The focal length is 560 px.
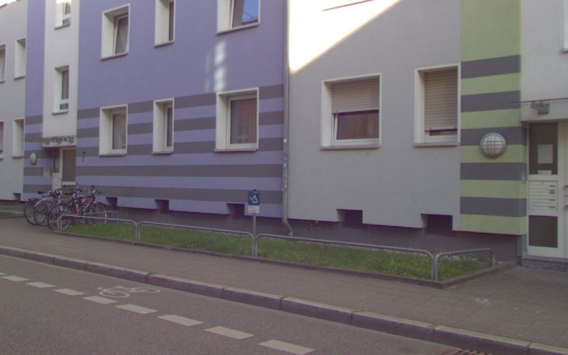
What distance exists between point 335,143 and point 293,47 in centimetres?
215

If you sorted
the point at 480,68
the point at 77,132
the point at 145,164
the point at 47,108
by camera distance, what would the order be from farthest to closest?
the point at 47,108 > the point at 77,132 > the point at 145,164 > the point at 480,68

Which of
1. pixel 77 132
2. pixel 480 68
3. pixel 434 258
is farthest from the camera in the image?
pixel 77 132

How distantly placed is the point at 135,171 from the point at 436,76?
818 cm

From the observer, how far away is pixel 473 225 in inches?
378

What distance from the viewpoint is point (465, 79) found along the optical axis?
381 inches

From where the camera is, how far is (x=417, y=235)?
1030cm

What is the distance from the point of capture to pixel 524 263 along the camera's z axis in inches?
364

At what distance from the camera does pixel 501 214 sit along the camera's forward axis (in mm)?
9323

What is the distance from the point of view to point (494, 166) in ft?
30.9

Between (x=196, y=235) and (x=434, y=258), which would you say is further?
(x=196, y=235)

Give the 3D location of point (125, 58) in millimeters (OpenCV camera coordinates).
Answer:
(-4395, -3200, 14966)

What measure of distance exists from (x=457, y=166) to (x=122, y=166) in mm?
9049

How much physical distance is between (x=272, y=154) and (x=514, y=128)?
474 cm

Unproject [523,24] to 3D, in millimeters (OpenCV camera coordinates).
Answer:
(3752, -2364, 9182)

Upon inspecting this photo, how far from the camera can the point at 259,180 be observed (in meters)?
12.2

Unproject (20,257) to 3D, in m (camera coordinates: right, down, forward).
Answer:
(-5.04, 1.49, 10.25)

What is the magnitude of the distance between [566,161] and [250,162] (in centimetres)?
600

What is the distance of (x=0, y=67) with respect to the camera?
2001 cm

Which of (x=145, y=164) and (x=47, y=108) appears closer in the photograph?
(x=145, y=164)

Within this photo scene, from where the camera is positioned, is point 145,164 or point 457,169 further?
point 145,164

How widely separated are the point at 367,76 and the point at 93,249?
6219mm

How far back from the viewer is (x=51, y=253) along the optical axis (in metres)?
10.1
